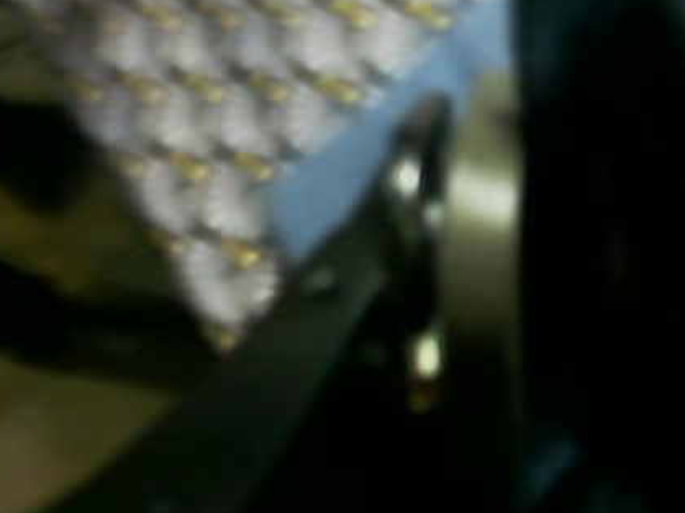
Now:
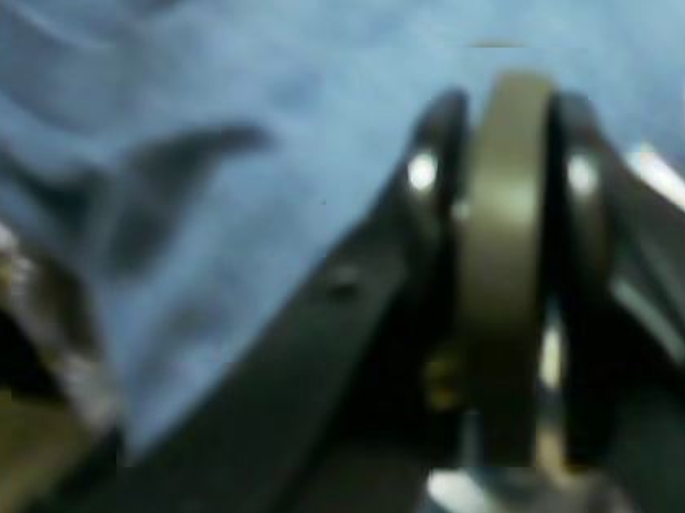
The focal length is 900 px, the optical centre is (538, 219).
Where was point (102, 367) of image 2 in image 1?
hidden
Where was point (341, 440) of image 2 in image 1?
on the gripper
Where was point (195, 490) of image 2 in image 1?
on the gripper
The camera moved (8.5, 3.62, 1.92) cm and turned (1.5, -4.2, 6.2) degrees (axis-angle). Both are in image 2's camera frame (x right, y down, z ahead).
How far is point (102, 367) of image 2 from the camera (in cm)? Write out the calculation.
Same point in image 1: hidden, so can't triangulate
Depth by eye ≈ 25.2 cm
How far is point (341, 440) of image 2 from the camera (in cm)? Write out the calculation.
Same point in image 1: it moves with the camera, so can't triangulate
Depth by eye ≈ 7.2 cm
